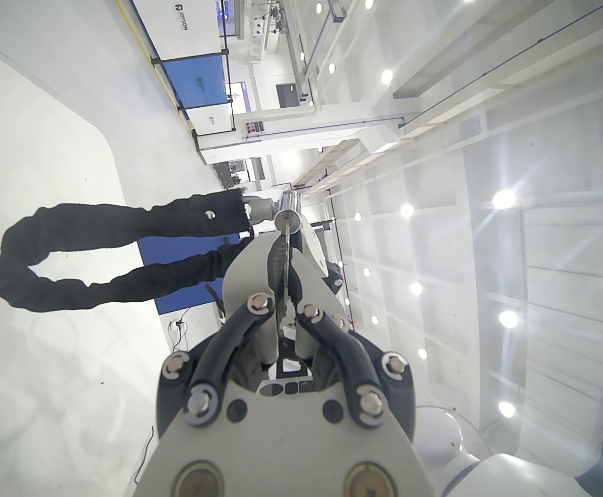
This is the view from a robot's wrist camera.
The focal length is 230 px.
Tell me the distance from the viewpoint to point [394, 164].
Approximately 393.1 centimetres.
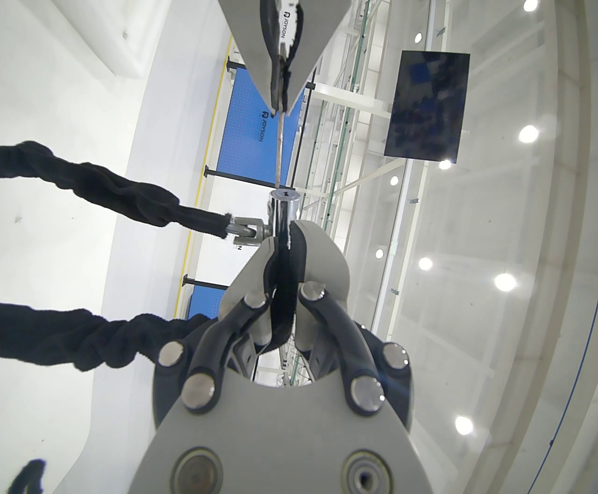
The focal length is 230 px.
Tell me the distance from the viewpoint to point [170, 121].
Approximately 167.0 centimetres.
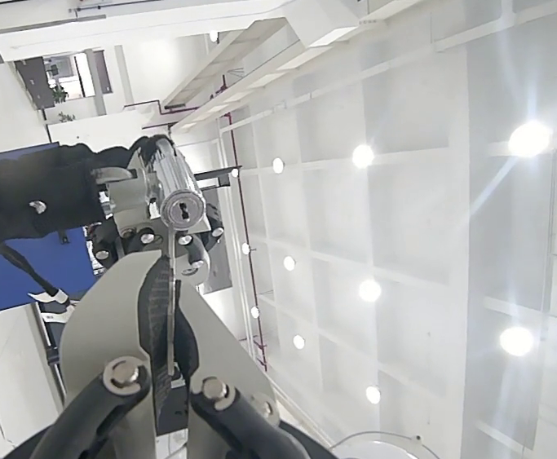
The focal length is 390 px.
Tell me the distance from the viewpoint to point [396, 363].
Approximately 425.0 centimetres.
